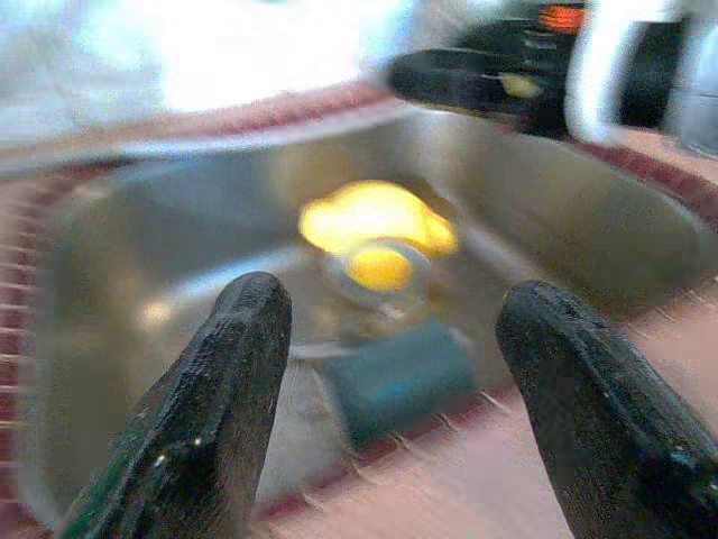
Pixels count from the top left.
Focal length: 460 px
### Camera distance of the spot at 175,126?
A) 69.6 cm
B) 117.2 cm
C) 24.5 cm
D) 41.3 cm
D) 41.3 cm

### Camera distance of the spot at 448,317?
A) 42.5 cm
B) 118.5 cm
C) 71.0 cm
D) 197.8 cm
A) 42.5 cm

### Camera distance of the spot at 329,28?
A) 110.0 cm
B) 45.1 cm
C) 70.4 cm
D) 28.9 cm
B) 45.1 cm

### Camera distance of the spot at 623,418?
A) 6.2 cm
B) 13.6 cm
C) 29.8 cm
A) 6.2 cm

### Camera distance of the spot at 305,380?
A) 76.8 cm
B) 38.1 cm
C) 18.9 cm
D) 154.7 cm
B) 38.1 cm

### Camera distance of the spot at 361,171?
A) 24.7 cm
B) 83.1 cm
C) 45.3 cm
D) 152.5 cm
C) 45.3 cm

